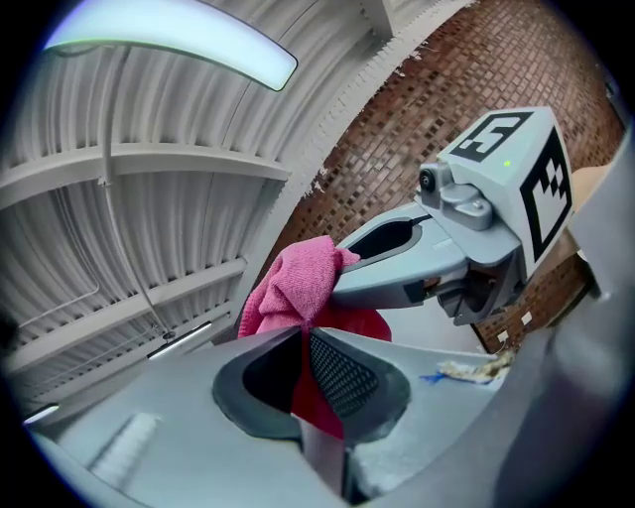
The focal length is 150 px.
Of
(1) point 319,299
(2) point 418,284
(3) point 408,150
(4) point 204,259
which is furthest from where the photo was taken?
(4) point 204,259

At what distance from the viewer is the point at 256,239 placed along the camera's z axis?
1837 mm

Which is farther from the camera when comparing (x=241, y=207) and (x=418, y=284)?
(x=241, y=207)

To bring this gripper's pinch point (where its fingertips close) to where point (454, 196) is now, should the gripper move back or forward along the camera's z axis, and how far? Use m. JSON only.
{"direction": "back", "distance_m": 0.041}

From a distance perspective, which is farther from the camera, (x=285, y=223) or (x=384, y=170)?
(x=285, y=223)

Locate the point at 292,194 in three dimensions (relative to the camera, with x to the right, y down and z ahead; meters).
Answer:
(-0.242, -0.530, 1.278)

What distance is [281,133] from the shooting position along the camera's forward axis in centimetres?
102.7

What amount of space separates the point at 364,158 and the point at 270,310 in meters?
1.126

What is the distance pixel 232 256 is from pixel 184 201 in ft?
3.644

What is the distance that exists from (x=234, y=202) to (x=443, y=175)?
1.552 meters

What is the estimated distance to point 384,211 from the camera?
37.45 inches

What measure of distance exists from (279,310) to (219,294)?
9.579ft

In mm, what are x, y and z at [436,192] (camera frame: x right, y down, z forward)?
(81, -43, 85)

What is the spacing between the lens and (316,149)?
1059 millimetres

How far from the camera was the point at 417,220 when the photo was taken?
10.2cm

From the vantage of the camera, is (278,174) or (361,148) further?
(278,174)

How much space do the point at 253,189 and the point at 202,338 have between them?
2.889 metres

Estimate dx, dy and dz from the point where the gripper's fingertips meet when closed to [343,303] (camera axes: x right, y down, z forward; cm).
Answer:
(0.8, -2.2, -1.4)

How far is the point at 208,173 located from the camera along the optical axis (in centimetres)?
86.7

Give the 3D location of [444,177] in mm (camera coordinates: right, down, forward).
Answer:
(83, -51, 77)

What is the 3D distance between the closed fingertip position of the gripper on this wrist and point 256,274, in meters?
1.943

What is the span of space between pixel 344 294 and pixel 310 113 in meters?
1.542

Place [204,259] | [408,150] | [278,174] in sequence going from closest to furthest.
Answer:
[408,150] < [278,174] < [204,259]

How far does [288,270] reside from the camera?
0.329 ft

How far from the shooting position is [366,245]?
13.5cm

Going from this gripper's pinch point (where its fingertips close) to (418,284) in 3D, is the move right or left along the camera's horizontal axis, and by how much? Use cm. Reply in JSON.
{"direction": "right", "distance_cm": 4.4}

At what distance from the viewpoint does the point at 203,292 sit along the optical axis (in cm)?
193.2
